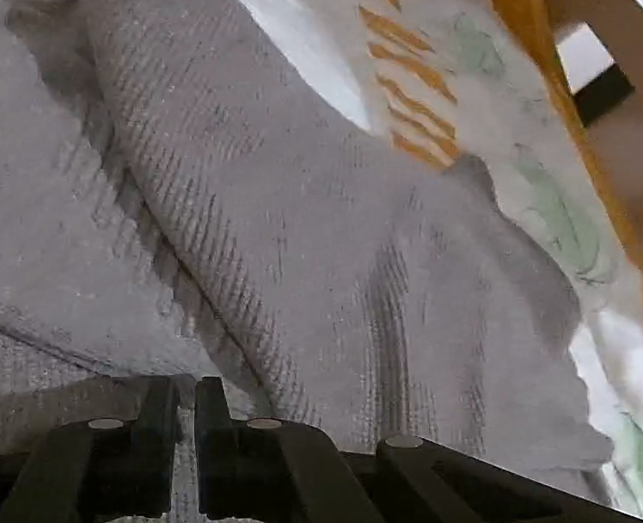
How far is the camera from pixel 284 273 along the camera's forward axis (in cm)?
18.5

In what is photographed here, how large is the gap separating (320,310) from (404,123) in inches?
10.42

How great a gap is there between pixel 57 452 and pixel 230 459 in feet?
0.10

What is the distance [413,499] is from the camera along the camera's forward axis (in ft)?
0.27

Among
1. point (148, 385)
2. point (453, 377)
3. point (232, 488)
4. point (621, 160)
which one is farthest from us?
point (621, 160)

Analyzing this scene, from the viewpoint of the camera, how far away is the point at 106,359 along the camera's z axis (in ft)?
0.45

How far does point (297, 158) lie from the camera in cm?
21.1

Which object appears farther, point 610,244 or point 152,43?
point 610,244

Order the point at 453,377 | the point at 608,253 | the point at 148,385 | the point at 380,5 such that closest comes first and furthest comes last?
1. the point at 148,385
2. the point at 453,377
3. the point at 380,5
4. the point at 608,253

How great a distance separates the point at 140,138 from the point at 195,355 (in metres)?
0.06

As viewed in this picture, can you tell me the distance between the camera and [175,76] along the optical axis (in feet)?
0.57

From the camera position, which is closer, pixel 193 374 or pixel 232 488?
pixel 232 488

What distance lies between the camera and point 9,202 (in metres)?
0.14

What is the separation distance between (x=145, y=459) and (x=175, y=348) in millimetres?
58

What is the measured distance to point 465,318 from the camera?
0.26m

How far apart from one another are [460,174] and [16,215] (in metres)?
0.26

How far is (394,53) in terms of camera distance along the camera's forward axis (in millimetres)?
481

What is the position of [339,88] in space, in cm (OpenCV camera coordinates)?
(1.3, -10.3, 37.6)

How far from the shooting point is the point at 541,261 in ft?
1.12

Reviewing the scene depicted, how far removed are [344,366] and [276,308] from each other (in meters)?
0.03

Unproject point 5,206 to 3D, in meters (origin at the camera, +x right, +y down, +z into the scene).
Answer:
(-0.075, -0.013, 0.139)

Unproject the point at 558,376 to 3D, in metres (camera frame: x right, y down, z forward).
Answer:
(0.126, 0.059, 0.317)

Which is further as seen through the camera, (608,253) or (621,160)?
(621,160)
